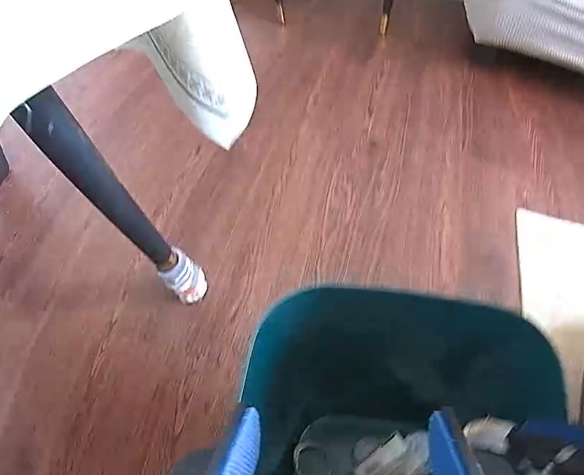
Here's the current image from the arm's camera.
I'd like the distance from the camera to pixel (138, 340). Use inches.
23.6in
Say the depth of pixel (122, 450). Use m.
0.499m
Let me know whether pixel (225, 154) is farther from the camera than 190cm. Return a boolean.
false
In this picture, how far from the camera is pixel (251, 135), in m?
0.865m
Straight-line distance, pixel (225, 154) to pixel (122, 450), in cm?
55.6cm
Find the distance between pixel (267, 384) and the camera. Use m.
0.325m
